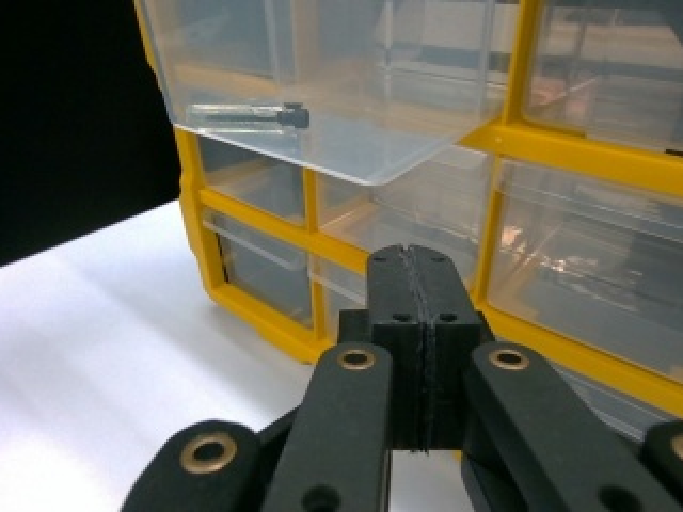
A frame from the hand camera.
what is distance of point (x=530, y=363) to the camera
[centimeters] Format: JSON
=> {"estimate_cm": 7.3}
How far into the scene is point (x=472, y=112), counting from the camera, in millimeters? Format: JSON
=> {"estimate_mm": 182}
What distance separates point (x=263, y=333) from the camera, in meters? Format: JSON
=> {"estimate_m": 0.394}
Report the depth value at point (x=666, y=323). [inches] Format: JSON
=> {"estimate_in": 7.3}
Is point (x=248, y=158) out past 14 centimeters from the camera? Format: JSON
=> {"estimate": true}
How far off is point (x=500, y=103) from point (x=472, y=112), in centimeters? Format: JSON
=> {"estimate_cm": 2.0}
